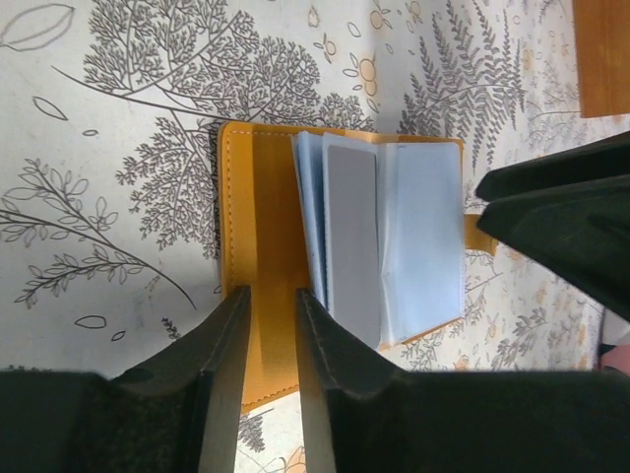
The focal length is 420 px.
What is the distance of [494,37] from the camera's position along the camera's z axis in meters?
0.279

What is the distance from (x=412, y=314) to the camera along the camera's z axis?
20.9 cm

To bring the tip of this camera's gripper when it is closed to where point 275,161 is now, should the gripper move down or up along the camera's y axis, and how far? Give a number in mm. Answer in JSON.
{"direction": "up", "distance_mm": 48}

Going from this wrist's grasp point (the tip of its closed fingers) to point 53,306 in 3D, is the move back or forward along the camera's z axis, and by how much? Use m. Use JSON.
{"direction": "back", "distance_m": 0.040}

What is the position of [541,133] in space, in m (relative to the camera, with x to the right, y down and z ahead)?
(0.176, -0.080, 0.345)

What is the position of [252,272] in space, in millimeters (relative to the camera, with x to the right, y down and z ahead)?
(-23, 13, 151)

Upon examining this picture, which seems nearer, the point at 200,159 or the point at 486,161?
the point at 200,159

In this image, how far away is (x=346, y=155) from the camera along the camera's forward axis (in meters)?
0.167

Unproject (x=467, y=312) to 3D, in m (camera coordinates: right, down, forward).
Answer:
(0.096, 0.048, 0.276)

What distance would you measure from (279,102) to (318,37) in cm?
3.5

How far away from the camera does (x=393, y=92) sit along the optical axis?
0.208m

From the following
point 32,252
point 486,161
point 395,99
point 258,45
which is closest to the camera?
point 32,252

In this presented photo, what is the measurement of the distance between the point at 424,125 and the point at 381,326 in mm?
108

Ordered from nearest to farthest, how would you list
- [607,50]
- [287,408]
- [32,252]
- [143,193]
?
1. [32,252]
2. [143,193]
3. [287,408]
4. [607,50]

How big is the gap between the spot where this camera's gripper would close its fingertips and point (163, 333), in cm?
3.9

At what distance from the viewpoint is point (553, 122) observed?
361 millimetres

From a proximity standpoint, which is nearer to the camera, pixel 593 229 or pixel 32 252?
pixel 32 252

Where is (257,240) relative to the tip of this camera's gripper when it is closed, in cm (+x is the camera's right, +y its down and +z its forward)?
(-0.6, -1.9, 0.3)

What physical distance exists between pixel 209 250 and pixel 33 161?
5.8 cm

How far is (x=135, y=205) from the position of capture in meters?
0.123

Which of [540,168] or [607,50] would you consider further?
[607,50]

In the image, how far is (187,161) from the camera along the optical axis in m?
0.134

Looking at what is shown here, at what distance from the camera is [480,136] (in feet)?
0.900

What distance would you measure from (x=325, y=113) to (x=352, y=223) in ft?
0.154

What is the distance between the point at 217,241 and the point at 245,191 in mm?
20

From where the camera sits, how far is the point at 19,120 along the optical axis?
100 millimetres

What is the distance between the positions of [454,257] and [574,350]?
0.305 metres
